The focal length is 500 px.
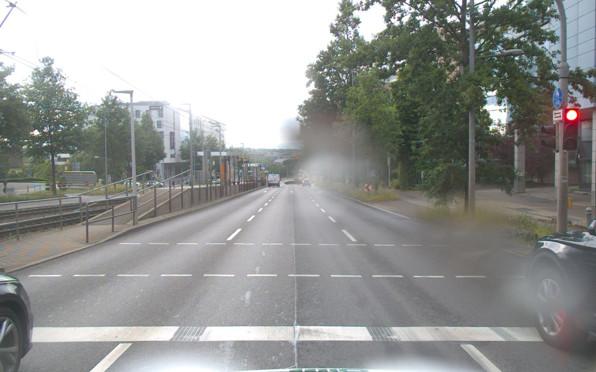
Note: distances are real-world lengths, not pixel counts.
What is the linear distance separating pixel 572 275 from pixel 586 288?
0.24m

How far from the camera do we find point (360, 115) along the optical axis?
36.8 m

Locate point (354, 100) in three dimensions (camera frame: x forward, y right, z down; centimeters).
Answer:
(4570, 467, -717)

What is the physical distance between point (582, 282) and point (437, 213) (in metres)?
16.4

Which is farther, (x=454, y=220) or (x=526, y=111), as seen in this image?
(x=454, y=220)

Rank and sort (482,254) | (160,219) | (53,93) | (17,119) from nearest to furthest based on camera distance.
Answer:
(482,254) → (160,219) → (17,119) → (53,93)

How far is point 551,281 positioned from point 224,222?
47.8ft

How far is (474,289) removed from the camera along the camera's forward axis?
7376 mm

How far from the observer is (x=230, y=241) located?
1270cm

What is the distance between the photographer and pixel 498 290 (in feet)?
23.9

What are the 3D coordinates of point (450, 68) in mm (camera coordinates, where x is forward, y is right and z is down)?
(19333, 5710, -4224)

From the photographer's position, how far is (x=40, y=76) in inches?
2091

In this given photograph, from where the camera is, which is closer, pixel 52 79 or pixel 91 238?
pixel 91 238

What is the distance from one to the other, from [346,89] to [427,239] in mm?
34166

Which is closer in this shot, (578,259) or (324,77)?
(578,259)

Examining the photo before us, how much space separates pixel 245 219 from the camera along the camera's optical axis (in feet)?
65.1

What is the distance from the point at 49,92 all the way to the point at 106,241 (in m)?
47.2

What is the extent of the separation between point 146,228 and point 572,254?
44.4 ft

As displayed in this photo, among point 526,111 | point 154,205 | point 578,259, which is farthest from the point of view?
point 154,205

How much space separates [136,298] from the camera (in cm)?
658

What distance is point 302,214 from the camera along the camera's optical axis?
23116mm

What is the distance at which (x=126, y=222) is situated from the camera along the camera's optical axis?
16.8 metres

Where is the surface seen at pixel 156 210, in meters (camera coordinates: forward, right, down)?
(19.28, -5.62, 1.03)
